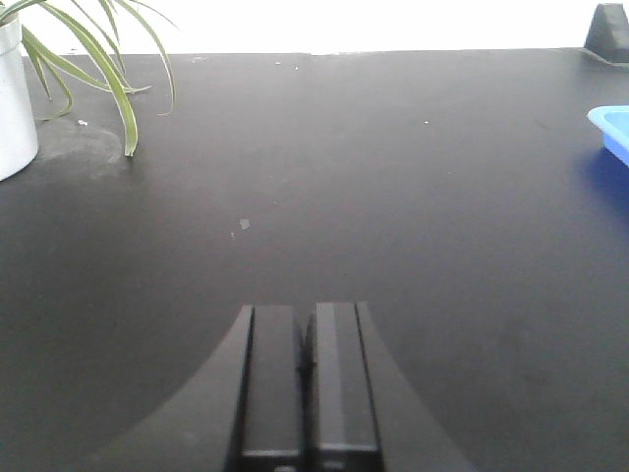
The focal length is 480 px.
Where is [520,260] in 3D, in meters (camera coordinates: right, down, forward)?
(0.157, 0.033, 0.355)

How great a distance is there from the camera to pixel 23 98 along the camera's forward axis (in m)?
0.462

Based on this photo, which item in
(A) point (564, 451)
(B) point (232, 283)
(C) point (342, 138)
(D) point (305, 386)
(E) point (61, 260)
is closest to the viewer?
(D) point (305, 386)

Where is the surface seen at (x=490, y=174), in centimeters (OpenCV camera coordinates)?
(17.5, -3.8, 45.7)

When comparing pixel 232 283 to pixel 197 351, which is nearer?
pixel 197 351

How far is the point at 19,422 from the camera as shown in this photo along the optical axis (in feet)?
0.827

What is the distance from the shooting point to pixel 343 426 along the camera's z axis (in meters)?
0.080

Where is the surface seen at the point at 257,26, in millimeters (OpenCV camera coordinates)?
(-75, -311, 802)

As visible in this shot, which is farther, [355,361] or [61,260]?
[61,260]

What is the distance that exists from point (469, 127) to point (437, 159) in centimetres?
9.2

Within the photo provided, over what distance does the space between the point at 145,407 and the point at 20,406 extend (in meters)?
0.067

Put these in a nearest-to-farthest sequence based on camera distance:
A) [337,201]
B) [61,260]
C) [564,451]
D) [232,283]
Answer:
1. [564,451]
2. [232,283]
3. [61,260]
4. [337,201]

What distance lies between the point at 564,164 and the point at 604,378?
25.9cm

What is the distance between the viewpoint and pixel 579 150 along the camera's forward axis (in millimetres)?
495

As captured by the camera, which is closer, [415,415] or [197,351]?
[415,415]

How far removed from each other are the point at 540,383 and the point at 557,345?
34 millimetres

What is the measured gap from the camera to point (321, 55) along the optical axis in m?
0.770

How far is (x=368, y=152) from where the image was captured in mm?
496

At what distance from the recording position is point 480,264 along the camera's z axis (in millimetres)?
352

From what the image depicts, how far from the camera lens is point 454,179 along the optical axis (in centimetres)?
45.1

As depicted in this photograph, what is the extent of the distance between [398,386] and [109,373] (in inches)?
9.22

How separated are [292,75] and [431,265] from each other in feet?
1.405

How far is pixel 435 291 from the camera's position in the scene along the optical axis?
32.9cm
